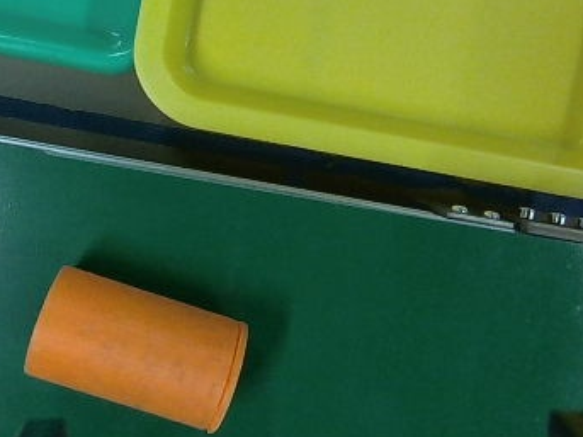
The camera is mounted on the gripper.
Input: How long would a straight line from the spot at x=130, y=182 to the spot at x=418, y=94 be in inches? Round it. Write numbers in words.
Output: Six inches.
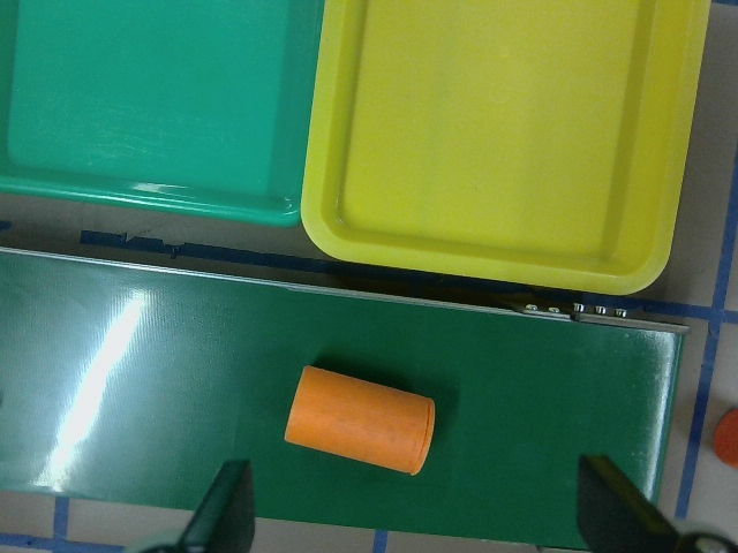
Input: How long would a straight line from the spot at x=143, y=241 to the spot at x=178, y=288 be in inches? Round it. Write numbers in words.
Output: Three inches.
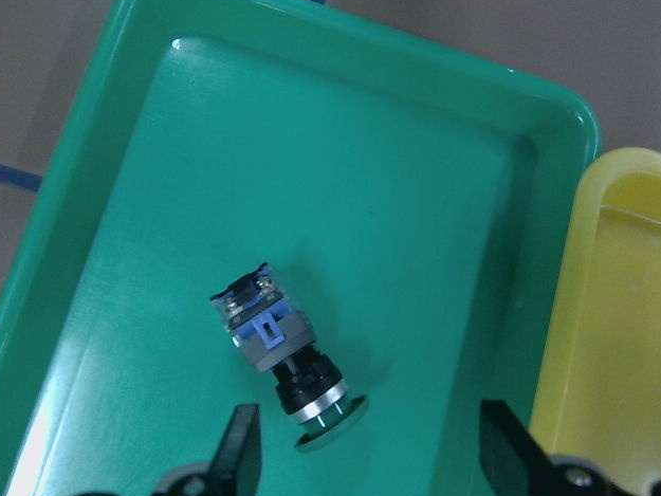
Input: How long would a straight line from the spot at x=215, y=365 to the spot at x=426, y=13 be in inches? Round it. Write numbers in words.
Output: Nine inches.
